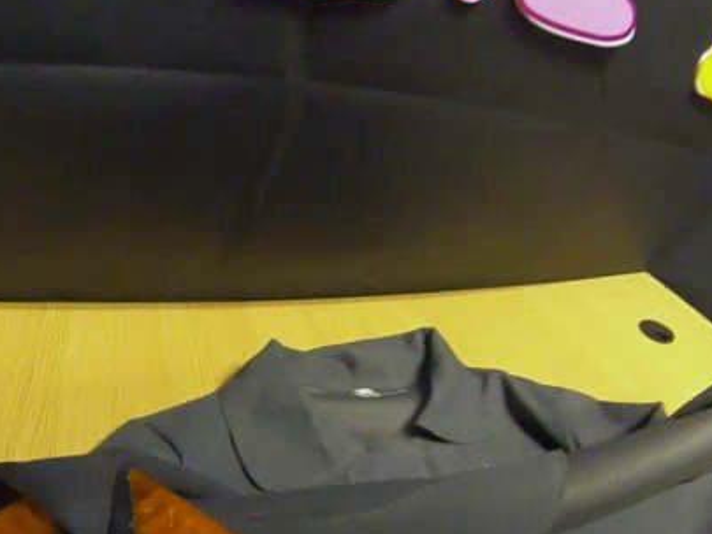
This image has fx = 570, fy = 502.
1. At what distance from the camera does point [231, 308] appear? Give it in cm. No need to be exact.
51 cm
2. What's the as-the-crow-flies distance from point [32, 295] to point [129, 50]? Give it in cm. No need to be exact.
26 cm
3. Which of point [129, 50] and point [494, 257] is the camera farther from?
point [494, 257]
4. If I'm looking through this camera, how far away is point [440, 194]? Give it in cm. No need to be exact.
48 cm
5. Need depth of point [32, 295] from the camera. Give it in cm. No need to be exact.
42 cm
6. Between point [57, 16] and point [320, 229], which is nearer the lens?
point [57, 16]
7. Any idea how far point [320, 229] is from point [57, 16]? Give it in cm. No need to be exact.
28 cm
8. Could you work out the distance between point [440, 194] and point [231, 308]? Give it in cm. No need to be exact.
22 cm
